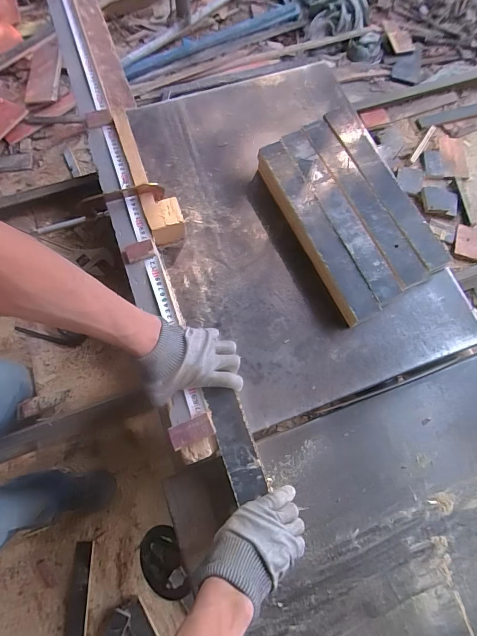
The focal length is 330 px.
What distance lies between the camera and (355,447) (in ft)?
1.765

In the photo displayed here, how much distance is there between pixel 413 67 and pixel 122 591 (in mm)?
2791

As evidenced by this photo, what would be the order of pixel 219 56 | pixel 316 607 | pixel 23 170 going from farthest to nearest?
pixel 219 56, pixel 23 170, pixel 316 607

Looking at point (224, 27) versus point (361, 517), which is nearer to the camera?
point (361, 517)

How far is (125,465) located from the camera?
1182 millimetres

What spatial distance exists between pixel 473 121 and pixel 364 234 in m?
0.548

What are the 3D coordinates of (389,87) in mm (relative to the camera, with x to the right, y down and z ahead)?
(792, -1209, 1749)

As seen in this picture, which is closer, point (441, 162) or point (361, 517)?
point (361, 517)

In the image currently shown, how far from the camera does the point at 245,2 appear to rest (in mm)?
1855

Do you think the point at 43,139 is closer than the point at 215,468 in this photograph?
No

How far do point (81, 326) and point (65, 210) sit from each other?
1.489 ft

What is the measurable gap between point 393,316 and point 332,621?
475mm

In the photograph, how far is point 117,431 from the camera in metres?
1.197

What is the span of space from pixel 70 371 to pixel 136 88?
1570 mm

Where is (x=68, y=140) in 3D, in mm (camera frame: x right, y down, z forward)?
(-781, -818, 1537)

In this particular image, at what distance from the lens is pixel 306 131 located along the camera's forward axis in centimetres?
66.2

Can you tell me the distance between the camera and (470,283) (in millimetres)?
701

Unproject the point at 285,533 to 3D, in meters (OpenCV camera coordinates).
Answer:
(0.061, 0.276, 0.428)

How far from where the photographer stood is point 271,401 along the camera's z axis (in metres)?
0.557

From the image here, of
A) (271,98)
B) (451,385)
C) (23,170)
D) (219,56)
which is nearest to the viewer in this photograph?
(451,385)

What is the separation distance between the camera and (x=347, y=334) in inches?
23.33

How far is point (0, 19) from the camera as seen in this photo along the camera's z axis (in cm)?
175.4

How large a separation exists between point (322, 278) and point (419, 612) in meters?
0.516
